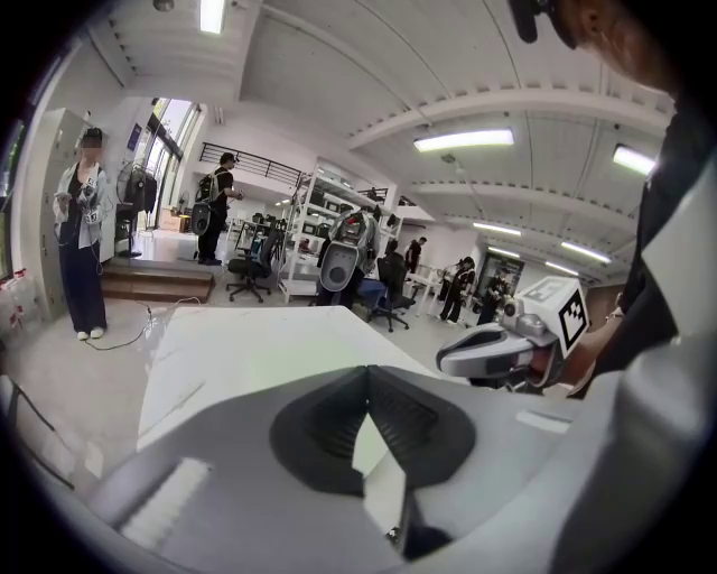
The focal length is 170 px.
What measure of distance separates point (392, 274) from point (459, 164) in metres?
1.936

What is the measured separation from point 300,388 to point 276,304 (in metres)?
2.474

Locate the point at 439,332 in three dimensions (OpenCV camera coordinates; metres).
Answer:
(1.411, 0.872, 2.898)

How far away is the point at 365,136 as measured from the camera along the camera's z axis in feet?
6.975

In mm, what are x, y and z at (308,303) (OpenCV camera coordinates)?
(-850, 283, 2558)

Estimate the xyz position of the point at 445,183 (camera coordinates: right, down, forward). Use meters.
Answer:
(1.776, -2.208, 3.119)

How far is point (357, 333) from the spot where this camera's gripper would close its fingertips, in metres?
0.544

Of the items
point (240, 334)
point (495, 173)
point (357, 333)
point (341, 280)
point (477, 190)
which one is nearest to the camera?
point (240, 334)

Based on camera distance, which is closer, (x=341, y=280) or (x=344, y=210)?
(x=341, y=280)

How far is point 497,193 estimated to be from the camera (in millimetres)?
2363

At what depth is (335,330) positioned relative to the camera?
0.612 m

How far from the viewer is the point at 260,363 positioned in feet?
1.145

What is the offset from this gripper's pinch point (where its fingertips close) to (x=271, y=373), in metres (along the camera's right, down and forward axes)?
(-0.218, 0.150, 0.224)

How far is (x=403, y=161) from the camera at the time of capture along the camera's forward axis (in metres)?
2.837

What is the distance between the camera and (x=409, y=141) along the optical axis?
2.162m

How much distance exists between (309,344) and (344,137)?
11.287 feet

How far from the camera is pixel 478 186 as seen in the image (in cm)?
260.3

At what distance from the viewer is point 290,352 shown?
1.395ft

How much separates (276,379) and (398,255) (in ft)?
6.734

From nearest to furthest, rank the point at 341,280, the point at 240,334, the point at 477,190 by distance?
the point at 240,334 → the point at 341,280 → the point at 477,190

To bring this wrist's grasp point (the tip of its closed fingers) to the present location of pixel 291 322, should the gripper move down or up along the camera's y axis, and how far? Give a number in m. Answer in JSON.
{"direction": "down", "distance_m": 0.081}

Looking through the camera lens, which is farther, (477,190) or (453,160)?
(477,190)

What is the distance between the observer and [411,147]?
90.34 inches

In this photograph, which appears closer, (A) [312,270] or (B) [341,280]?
(B) [341,280]

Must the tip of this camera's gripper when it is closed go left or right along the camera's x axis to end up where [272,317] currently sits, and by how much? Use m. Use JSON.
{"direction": "left", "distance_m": 0.331}

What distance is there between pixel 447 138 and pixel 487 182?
1755mm

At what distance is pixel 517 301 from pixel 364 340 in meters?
0.505
